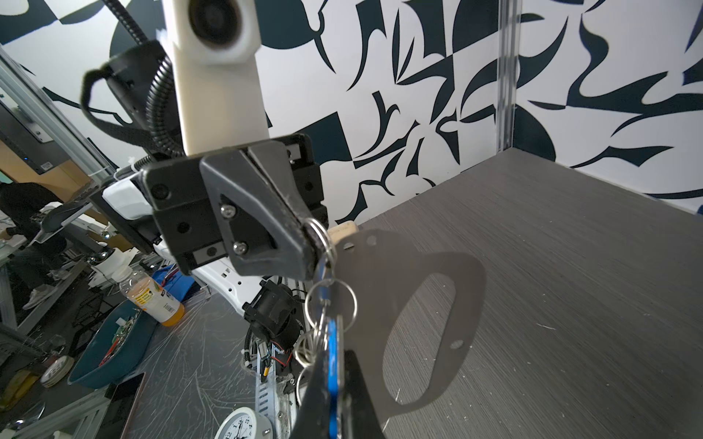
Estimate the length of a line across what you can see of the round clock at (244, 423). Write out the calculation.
True size ≈ 7.8 cm
Opposite edges: (222, 423), (270, 423)
Apparent size = 270 - 222 = 48 px
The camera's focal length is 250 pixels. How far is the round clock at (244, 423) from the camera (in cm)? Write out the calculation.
Depth = focal length × true size / apparent size = 250 × 7.8 / 48 = 40.6 cm
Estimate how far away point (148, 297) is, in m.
0.644
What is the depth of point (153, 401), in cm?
53.8
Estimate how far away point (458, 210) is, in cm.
63.1
